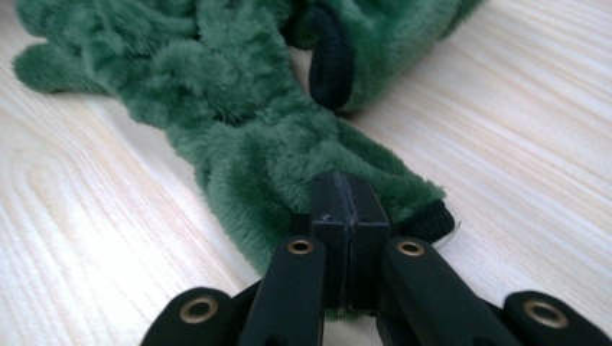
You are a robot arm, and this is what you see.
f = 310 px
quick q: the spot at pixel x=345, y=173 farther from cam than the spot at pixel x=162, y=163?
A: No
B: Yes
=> A
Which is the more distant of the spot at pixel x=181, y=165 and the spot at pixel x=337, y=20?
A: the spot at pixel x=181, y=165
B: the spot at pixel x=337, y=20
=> A
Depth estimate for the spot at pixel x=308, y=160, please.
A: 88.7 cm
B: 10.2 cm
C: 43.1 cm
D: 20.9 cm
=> B
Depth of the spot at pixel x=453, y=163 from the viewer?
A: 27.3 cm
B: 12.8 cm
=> B
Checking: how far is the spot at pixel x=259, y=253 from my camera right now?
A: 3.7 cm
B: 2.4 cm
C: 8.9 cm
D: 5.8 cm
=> C
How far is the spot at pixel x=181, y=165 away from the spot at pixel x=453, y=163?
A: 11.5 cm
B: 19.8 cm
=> A
